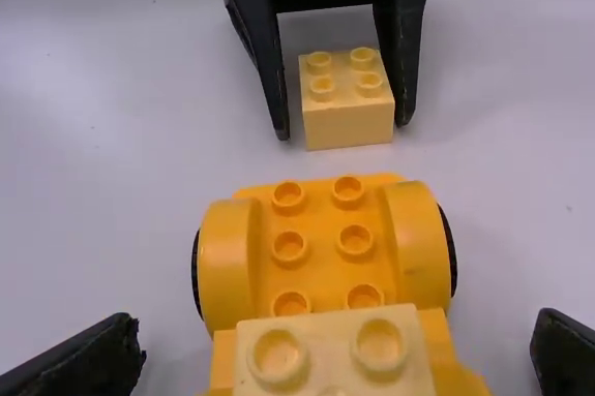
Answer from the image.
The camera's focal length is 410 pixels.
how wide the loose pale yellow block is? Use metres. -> 0.031
